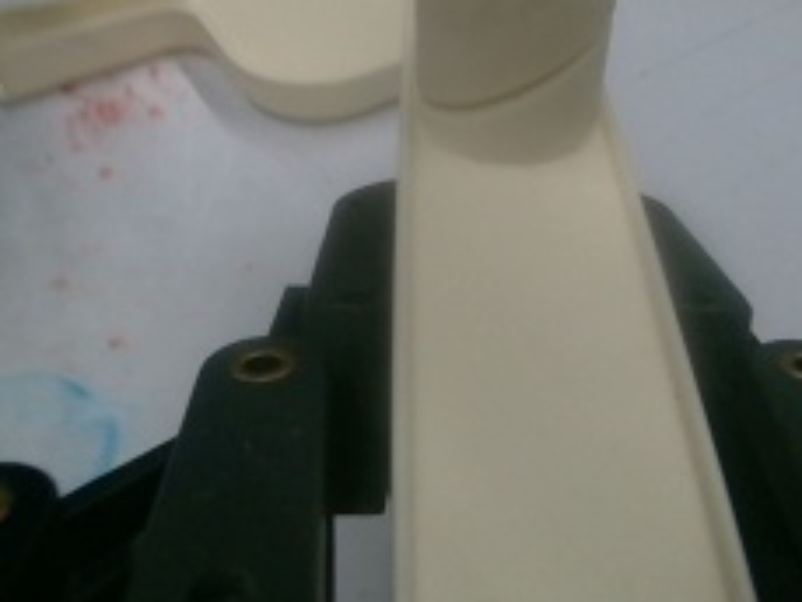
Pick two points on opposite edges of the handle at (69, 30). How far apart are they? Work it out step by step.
Actual size ≈ 2.8 cm
Opposite edges: (61, 1), (82, 75)
Size in the image = √((82 − 61)² + (75 − 1)²) = 77 px
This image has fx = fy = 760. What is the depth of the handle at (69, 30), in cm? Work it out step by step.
Depth = focal length × actual size ÷ size in the image = 760 × 2.8 ÷ 77 = 27.6 cm
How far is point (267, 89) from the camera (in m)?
0.25
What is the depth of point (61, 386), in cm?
19.3
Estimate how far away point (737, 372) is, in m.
0.07
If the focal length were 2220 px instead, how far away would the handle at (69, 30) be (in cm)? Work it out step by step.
Depth = focal length × actual size ÷ size in the image = 2220 × 2.8 ÷ 77 = 80.7 cm
